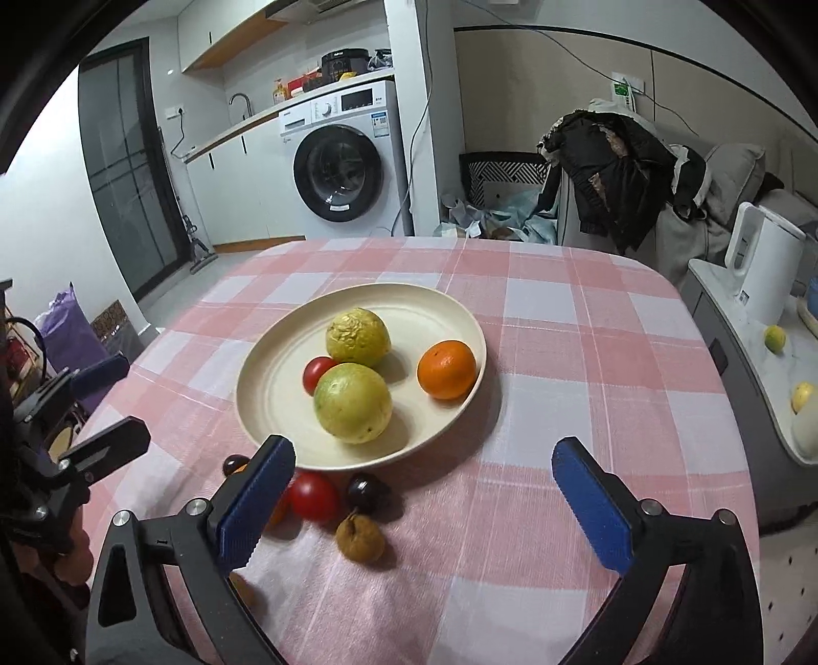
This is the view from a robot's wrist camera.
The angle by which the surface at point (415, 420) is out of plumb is 84 deg.
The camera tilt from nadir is 53 deg.
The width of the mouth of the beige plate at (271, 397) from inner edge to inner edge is 18.2 cm.
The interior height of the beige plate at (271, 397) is 2.2 cm.
